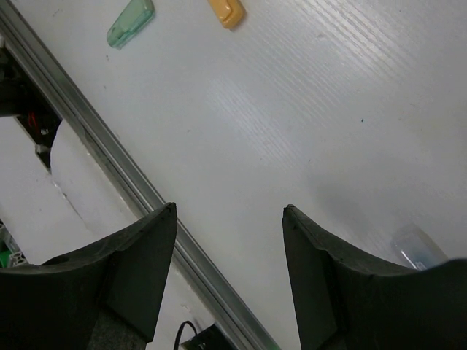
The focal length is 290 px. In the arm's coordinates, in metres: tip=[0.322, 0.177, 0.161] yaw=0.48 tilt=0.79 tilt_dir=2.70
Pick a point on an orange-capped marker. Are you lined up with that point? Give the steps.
Orange-capped marker: at (229, 11)
Spot straight below the gripper: (315, 157)
Offset right in the image: about -0.083 m
Offset up in the image: about 0.131 m
Image right, in the arm's axes = (cos(yaw), sin(yaw)) = (cos(0.48), sin(0.48)) = (0.887, 0.462)
Image up, in the arm's axes = (-sin(yaw), cos(yaw)) = (-0.462, 0.887)
Move = offset right * image right + offset up * image up = -0.083 * (0.887, 0.462) + 0.131 * (-0.462, 0.887) = (-0.134, 0.078) m
New position = tip + move = (0.322, 0.177) + (-0.134, 0.078) = (0.188, 0.255) m
Length of the move = sqrt((-0.134)^2 + 0.078^2) = 0.155 m
Lined up (within 0.02 m)? 0.155 >= 0.02, so no
